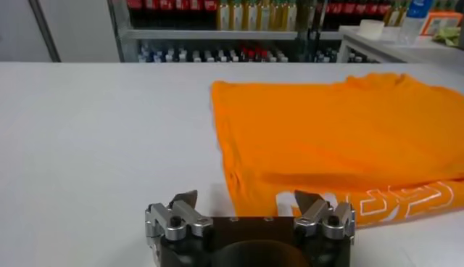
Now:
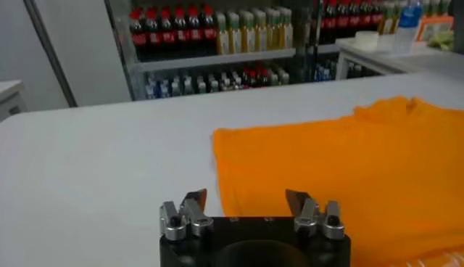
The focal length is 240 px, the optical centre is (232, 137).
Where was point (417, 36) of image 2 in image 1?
[422, 30]
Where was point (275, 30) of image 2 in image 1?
[278, 10]
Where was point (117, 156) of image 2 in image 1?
[95, 113]
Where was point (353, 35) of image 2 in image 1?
[358, 23]
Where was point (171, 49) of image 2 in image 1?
[168, 17]
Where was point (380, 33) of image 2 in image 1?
[386, 24]
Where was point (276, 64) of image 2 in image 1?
[276, 47]
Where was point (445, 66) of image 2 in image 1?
[448, 60]
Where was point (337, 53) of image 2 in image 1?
[339, 41]
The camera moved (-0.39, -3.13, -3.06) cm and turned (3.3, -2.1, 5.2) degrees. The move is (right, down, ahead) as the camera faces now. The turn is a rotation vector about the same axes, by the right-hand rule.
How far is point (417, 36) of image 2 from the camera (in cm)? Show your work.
Match in image 1: (422, 30)
Lens distortion: small
With the camera's turn undone = (422, 30) rotated by (-3.3, 2.1, -5.2) degrees = (421, 26)
Shift in y = 26 - 36 = -10 px
Pixels from centre = 26 - 137 = -111 px
Depth = (focal length * move down - pixels from centre * move ahead) / shift = (240 * (-3.13) - (-111) * (-3.06)) / (-10) = (-751.2 - 339.66) / (-10) = -1090.86 / (-10) = 109.1 cm
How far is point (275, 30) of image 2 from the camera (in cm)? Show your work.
Match in image 1: (278, 10)
Lens distortion: small
With the camera's turn undone = (278, 10) rotated by (-3.3, 2.1, -5.2) degrees = (275, 22)
Shift in y = 22 - 30 = -8 px, too small to triangulate
Depth by eye ≈ 128.9 cm
